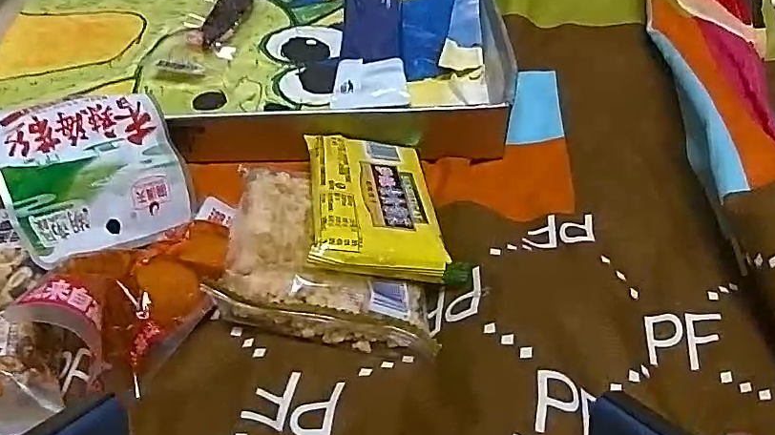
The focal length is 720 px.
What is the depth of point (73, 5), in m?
0.49
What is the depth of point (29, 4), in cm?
49.6
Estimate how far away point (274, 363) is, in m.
0.25
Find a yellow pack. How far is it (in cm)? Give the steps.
Position in the image: (374, 216)
Edge pixels: (312, 208), (432, 208)
Span in pixels = 432 - 312 = 120 px
Physical span ≈ 4.9 cm
Depth = focal length · physical span / span in pixels = 720 · 4.9 / 120 = 29.4 cm
